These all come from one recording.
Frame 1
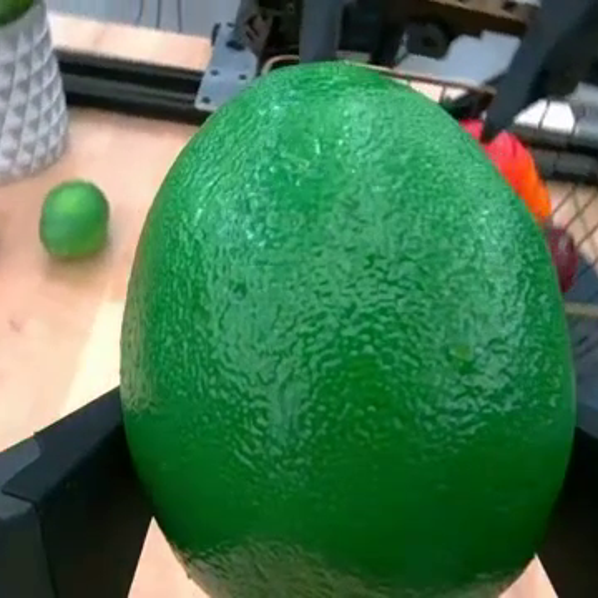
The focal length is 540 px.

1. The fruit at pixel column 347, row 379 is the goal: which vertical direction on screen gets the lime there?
down
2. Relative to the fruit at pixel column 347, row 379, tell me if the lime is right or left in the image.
left
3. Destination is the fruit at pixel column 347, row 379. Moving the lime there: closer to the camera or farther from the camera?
closer
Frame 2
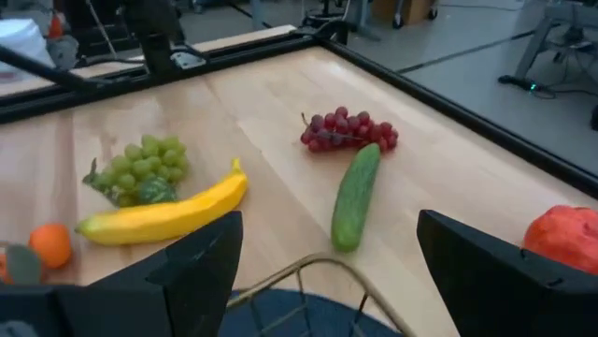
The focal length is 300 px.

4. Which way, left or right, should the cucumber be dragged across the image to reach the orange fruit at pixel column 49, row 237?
left
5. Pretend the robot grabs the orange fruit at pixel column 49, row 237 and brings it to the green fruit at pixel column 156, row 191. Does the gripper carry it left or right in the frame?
right
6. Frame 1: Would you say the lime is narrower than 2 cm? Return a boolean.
false
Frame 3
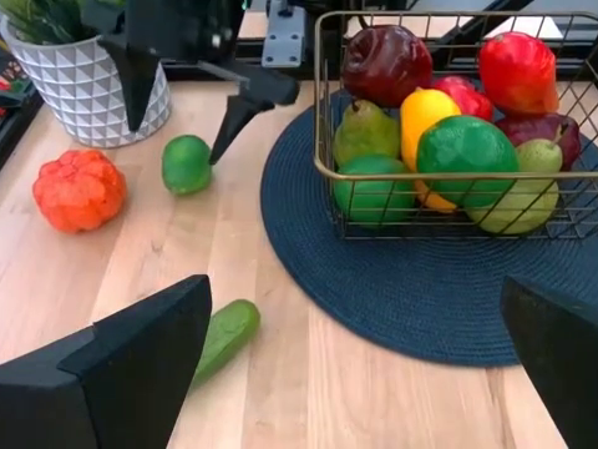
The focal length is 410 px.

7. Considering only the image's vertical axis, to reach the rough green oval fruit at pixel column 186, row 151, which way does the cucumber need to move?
up
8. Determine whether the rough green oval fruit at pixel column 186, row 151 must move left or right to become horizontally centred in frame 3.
right
